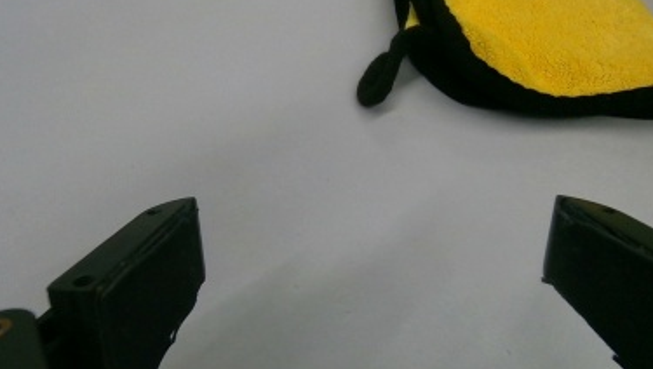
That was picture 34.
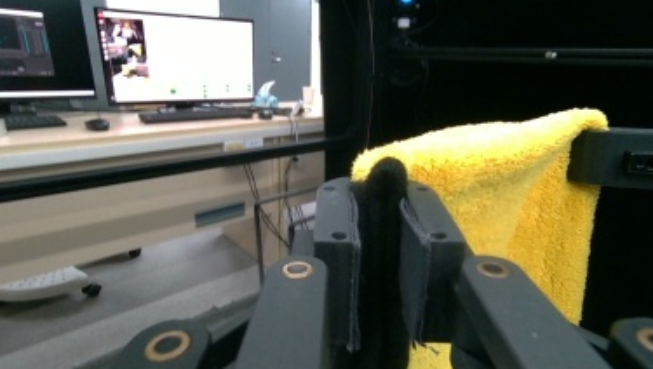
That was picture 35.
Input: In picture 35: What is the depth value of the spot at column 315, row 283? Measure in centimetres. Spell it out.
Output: seven centimetres
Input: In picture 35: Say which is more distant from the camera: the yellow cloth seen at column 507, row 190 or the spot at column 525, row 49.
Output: the spot at column 525, row 49
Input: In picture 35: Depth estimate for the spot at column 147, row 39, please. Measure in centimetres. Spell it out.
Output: one hundred fifty-one centimetres
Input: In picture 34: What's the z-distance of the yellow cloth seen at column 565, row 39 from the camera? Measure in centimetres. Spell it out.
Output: twenty centimetres
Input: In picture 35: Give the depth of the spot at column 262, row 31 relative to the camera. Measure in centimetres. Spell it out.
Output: four hundred seventy-one centimetres
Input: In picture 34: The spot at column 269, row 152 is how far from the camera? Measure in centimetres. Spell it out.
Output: sixteen centimetres
